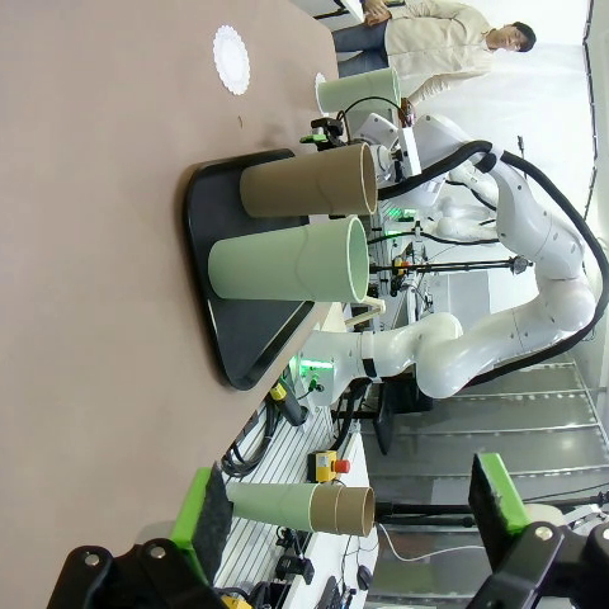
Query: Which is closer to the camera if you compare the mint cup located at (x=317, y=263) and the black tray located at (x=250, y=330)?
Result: The mint cup.
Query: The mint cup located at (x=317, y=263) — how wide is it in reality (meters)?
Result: Around 0.070 m.
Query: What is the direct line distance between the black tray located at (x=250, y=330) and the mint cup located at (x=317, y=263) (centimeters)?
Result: Around 22.0 cm.
